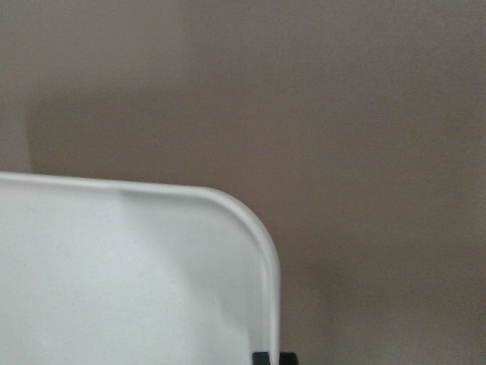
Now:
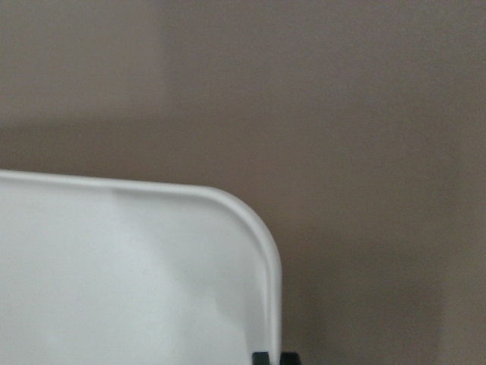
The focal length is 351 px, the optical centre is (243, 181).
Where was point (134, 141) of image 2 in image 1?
[118, 161]
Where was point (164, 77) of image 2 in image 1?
[138, 111]
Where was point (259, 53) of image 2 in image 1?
[207, 93]
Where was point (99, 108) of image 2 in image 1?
[90, 135]
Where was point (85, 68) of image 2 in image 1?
[79, 104]
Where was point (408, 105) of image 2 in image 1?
[316, 133]
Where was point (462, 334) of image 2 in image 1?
[370, 311]
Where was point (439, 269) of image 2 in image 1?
[348, 259]
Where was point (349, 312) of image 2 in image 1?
[286, 295]
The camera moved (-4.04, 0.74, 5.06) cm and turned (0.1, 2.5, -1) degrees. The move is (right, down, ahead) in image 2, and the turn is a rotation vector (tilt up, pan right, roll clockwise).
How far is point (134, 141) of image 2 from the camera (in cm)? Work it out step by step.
Match in image 1: (118, 161)
Lens distortion: small
Without the rotation = (118, 161) rotated by (-0.1, -2.5, 1) degrees = (101, 159)
Disparity in x = 101 - 134 = -33 px
Pixels from centre = 101 - 243 = -142 px
Depth = (focal length * move right - pixels from centre * move ahead) / disparity = (351 * (-4.04) - (-142) * 5.06) / (-33) = (-1418.04 - (-718.52)) / (-33) = -699.52 / (-33) = 21.2 cm
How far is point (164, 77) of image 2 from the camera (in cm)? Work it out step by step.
Match in image 1: (138, 111)
Lens distortion: small
Without the rotation = (138, 111) rotated by (-0.1, -2.5, 1) degrees = (122, 109)
Disparity in x = 122 - 164 = -42 px
Pixels from centre = 122 - 243 = -121 px
Depth = (focal length * move right - pixels from centre * move ahead) / disparity = (351 * (-4.04) - (-121) * 5.06) / (-42) = (-1418.04 - (-612.26)) / (-42) = -805.78 / (-42) = 19.2 cm
